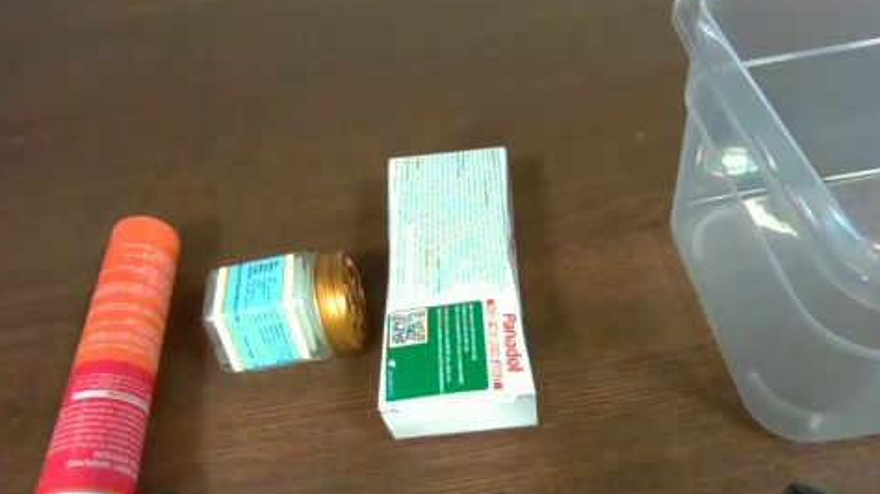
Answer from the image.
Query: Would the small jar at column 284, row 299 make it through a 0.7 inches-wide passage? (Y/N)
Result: N
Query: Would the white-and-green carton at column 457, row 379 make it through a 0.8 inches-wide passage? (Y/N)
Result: N
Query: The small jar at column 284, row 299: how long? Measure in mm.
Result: It measures roughly 56 millimeters.
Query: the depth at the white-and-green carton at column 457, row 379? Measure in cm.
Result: Around 20 centimeters.
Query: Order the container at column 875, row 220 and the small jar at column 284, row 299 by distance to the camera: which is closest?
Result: Looks like the small jar.
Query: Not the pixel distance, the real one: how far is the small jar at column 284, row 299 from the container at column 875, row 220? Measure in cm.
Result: I'd say 24 centimeters.
